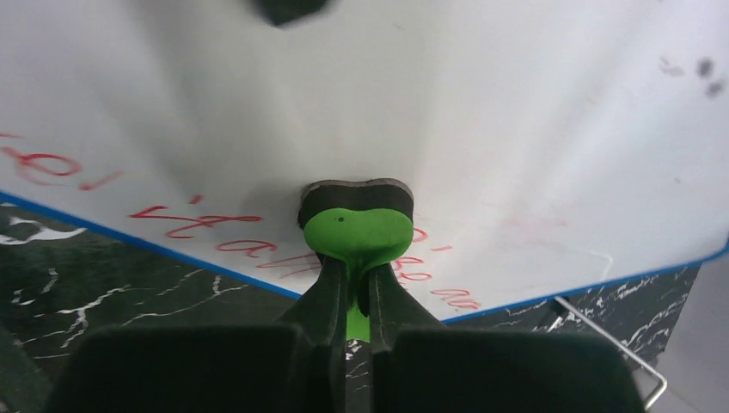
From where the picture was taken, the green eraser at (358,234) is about 0.117 metres away.
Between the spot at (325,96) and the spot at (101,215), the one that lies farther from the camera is the spot at (101,215).
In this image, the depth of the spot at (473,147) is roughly 0.113 metres.
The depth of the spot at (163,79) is 0.086 metres.
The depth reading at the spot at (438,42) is 0.083 metres.
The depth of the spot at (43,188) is 0.114 metres.
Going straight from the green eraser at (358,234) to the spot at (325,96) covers 0.044 metres.
